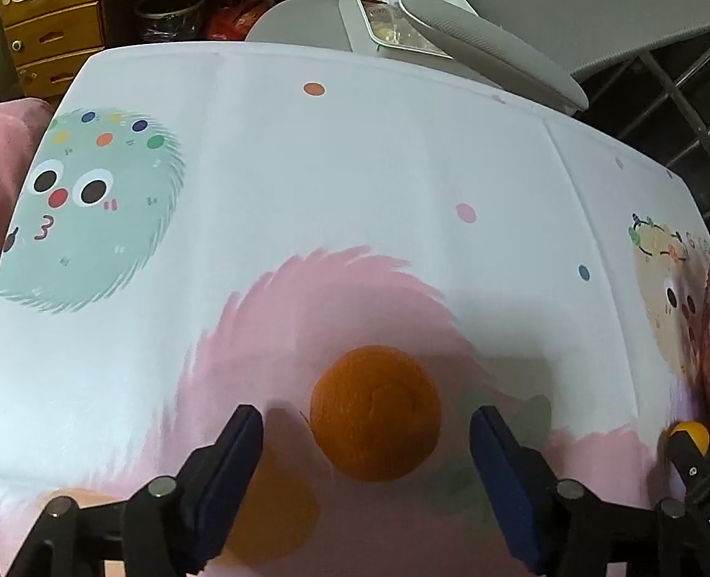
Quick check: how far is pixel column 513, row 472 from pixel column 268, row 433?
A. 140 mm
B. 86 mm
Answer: B. 86 mm
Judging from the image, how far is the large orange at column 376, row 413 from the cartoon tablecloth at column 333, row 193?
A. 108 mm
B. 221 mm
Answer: A. 108 mm
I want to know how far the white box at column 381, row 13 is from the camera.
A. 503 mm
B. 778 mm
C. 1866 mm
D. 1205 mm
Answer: A. 503 mm
